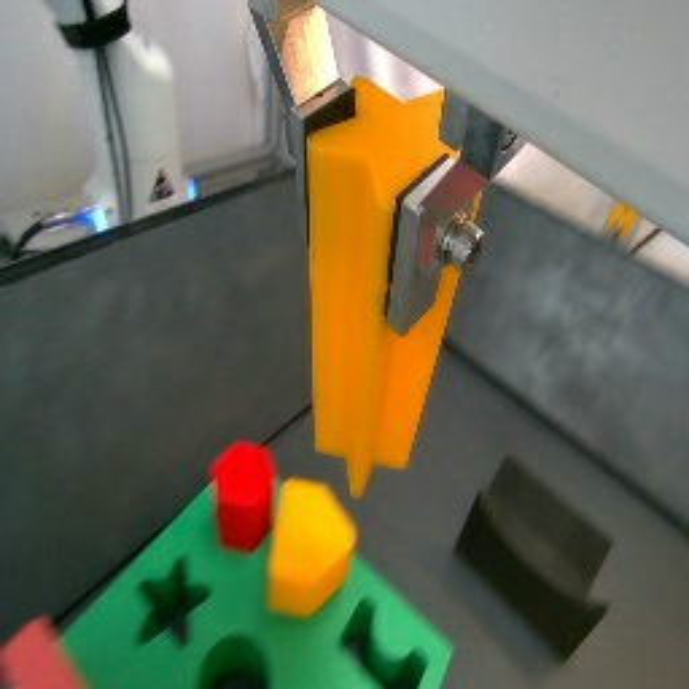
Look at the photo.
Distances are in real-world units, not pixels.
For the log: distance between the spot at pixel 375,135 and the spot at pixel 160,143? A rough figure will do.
52 centimetres

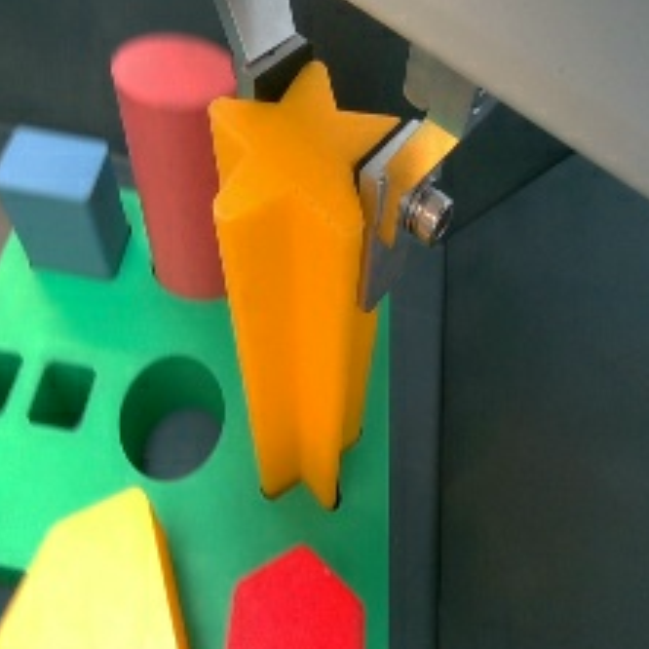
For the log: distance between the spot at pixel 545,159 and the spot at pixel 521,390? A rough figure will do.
14 centimetres

